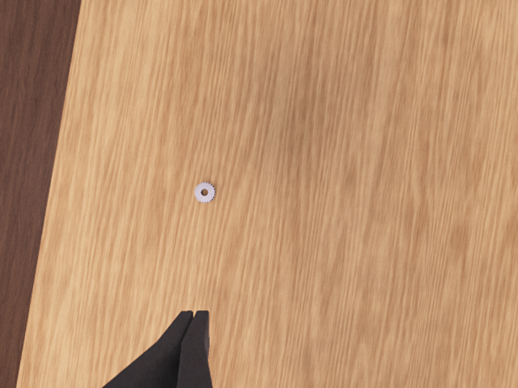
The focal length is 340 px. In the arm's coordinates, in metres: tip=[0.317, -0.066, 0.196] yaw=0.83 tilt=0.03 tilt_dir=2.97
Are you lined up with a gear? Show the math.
Gear: at (201, 189)
Going straight down, the gripper lands at: (237, 241)
Gap right in the image: about -0.041 m
Gap up in the image: about 0.063 m
Image right, in the arm's axes = (cos(yaw), sin(yaw)) = (cos(0.83), sin(0.83)) = (0.675, 0.738)
Image up, in the arm's axes = (-sin(yaw), cos(yaw)) = (-0.738, 0.675)
Move = gap right * image right + gap up * image up = -0.041 * (0.675, 0.738) + 0.063 * (-0.738, 0.675) = (-0.074, 0.012) m
Target = tip + move = (0.317, -0.066) + (-0.074, 0.012) = (0.243, -0.054) m
Distance to move = sqrt((-0.074)^2 + 0.012^2) = 0.075 m
Lined up (within 0.02 m)? 0.075 >= 0.02, so no
